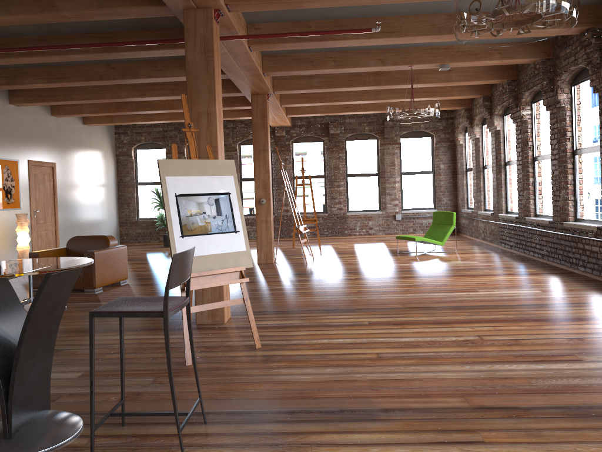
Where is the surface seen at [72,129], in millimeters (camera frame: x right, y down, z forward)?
(-5313, -1672, 12083)

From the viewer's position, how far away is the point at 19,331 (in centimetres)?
287

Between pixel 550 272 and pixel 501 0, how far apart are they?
5.25 m

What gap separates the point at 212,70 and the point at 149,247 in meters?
9.44

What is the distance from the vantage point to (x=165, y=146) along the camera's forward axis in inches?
568

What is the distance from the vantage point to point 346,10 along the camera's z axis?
242 inches

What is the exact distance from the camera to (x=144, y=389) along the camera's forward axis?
343 centimetres

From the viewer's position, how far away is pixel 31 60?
684 centimetres

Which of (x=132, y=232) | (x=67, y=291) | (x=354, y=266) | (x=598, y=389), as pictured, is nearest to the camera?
(x=67, y=291)

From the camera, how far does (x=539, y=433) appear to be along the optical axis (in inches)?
103

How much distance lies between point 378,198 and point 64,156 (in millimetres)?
7941

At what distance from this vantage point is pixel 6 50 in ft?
19.7

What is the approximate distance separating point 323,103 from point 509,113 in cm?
372

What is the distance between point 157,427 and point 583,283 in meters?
5.64

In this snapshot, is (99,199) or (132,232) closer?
(99,199)

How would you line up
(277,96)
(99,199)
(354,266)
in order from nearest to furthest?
(354,266) < (277,96) < (99,199)

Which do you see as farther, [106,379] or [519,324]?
[519,324]

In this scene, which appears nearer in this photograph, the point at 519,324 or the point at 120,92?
the point at 519,324

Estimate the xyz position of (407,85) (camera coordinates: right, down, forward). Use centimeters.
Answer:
(191, -209, 939)

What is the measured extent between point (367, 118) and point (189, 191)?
413 inches

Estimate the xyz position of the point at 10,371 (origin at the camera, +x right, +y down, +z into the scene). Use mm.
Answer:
(-1512, 881, 2714)

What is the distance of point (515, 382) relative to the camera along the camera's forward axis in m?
3.30

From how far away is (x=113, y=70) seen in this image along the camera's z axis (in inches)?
319
